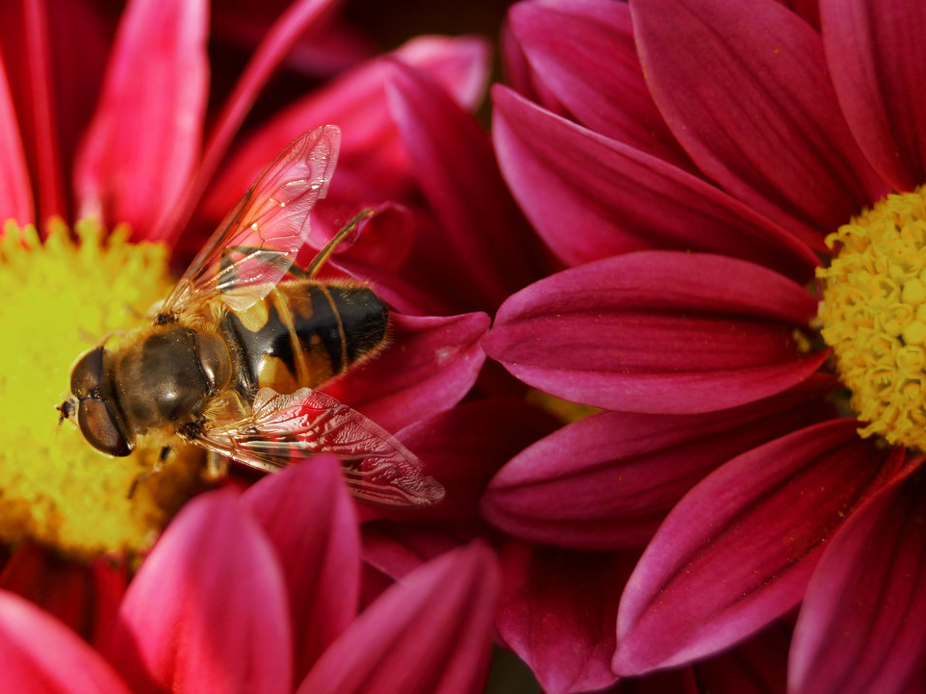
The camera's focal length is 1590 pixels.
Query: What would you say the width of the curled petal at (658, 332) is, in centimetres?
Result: 0.6 cm
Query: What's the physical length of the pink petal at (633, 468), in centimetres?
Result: 1.4 cm
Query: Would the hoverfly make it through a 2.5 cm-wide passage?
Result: yes
